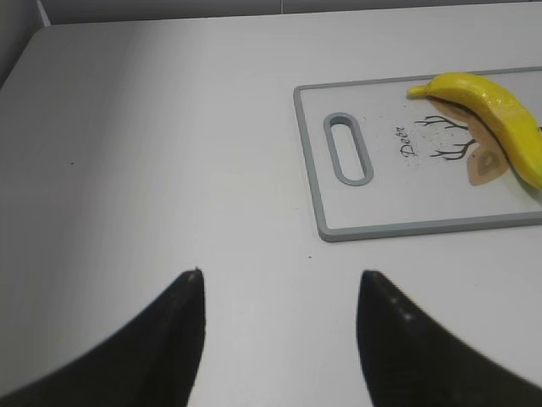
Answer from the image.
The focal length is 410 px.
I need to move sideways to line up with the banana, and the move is 9 in right.
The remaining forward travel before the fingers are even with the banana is 13 in.
